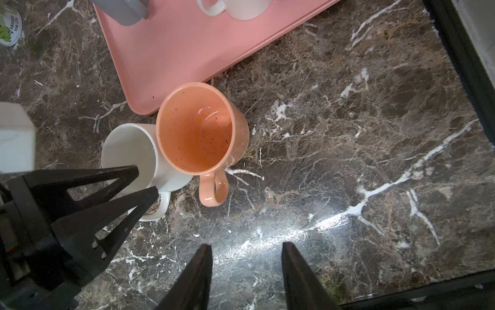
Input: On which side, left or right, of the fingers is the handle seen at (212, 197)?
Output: Left
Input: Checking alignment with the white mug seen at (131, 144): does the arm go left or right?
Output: Left
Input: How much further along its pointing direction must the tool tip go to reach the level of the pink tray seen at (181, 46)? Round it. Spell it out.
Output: Ten inches
